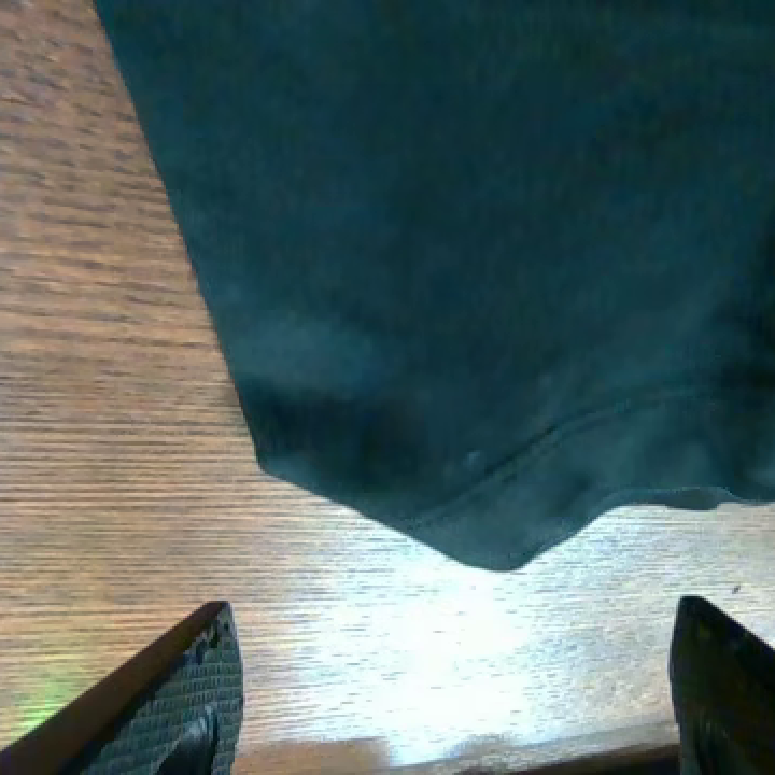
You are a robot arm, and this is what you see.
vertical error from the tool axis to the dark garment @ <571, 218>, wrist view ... 47 mm up.
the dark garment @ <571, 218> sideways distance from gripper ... 19 mm to the right.
